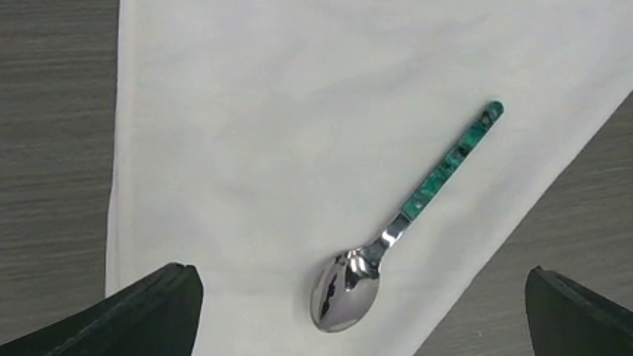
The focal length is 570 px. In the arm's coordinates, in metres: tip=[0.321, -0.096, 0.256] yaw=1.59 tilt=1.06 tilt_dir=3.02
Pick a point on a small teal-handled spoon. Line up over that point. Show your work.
Small teal-handled spoon: at (346, 287)
Where the gripper would land: (280, 291)
Error right in the picture ≈ 0.044 m
Error up in the picture ≈ 0.003 m
Picture right, in the arm's axes = (cos(yaw), sin(yaw)) = (cos(1.59), sin(1.59)) = (-0.019, 1.000)
Picture up, in the arm's axes = (-sin(yaw), cos(yaw)) = (-1.000, -0.019)
Move = error right × picture right + error up × picture up = 0.044 × (-0.019, 1.000) + 0.003 × (-1.000, -0.019) = (-0.004, 0.044) m
Target = tip + move = (0.321, -0.096) + (-0.004, 0.044) = (0.317, -0.052) m
Distance to move = √((-0.004)² + 0.044²) = 0.044 m
Lined up to begin with (within 0.02 m)? 0.044 ≥ 0.02, so no
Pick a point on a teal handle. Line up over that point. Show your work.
Teal handle: at (439, 175)
Where the gripper would land: (280, 291)
Error right in the picture ≈ 0.111 m
Error up in the picture ≈ 0.083 m
Picture right, in the arm's axes = (cos(yaw), sin(yaw)) = (cos(1.59), sin(1.59)) = (-0.019, 1.000)
Picture up, in the arm's axes = (-sin(yaw), cos(yaw)) = (-1.000, -0.019)
Move = error right × picture right + error up × picture up = 0.111 × (-0.019, 1.000) + 0.083 × (-1.000, -0.019) = (-0.085, 0.109) m
Target = tip + move = (0.321, -0.096) + (-0.085, 0.109) = (0.236, 0.013) m
Distance to move = √((-0.085)² + 0.109²) = 0.138 m
Lined up to begin with (within 0.02 m)? 0.138 ≥ 0.02, so no
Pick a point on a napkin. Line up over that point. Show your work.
Napkin: at (297, 77)
Where the gripper would land: (280, 291)
Error right in the picture ≈ 0.008 m
Error up in the picture ≈ 0.149 m
Picture right, in the arm's axes = (cos(yaw), sin(yaw)) = (cos(1.59), sin(1.59)) = (-0.019, 1.000)
Picture up, in the arm's axes = (-sin(yaw), cos(yaw)) = (-1.000, -0.019)
Move = error right × picture right + error up × picture up = 0.008 × (-0.019, 1.000) + 0.149 × (-1.000, -0.019) = (-0.149, 0.005) m
Target = tip + move = (0.321, -0.096) + (-0.149, 0.005) = (0.172, -0.091) m
Distance to move = √((-0.149)² + 0.005²) = 0.149 m
Lined up to begin with (within 0.02 m)? 0.149 ≥ 0.02, so no
